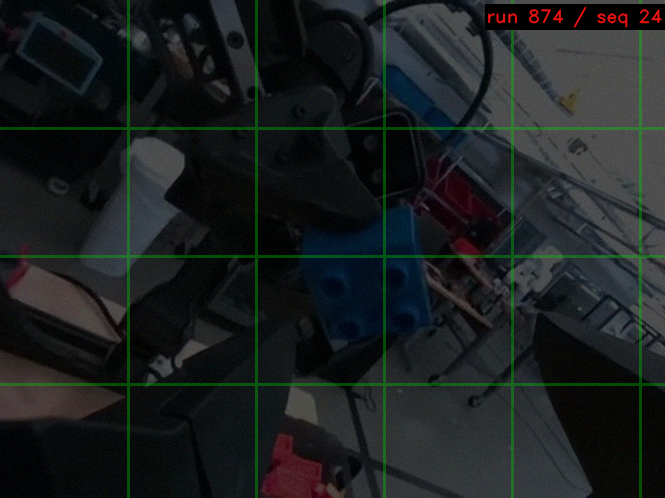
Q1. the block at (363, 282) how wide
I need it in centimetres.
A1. I'd say 3.3 cm.

